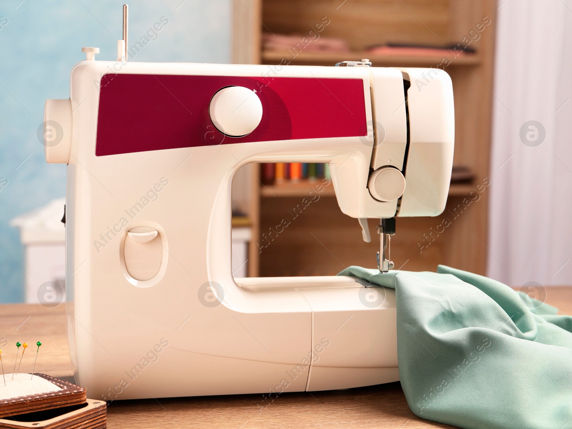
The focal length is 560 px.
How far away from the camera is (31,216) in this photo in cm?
243

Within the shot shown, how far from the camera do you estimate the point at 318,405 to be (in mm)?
834

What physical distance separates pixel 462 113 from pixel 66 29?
77.2 inches

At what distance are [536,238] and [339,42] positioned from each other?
1.28 m

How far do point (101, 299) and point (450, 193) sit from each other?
2.11 metres

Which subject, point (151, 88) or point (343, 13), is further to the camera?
point (343, 13)

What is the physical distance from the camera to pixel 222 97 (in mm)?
853

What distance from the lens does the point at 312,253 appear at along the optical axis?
2.88 meters

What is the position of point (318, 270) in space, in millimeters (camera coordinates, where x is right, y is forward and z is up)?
(169, 2891, -292)

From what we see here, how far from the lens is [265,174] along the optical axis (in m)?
2.52

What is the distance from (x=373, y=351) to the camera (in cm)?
89

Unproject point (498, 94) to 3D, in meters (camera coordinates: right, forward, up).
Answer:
(0.99, 2.60, 0.56)

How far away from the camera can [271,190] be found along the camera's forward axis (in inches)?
97.4

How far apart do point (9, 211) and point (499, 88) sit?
2.43m

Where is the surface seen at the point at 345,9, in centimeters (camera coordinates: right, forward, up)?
(29, 276, 102)

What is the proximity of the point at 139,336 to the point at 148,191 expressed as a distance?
0.22 metres

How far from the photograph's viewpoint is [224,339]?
86 centimetres

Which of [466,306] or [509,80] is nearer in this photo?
[466,306]

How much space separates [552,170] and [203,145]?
210 cm

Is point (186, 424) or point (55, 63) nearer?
point (186, 424)

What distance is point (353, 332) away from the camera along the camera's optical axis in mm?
888

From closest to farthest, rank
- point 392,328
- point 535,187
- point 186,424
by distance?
point 186,424
point 392,328
point 535,187

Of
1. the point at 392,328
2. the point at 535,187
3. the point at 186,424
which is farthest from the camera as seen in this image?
the point at 535,187
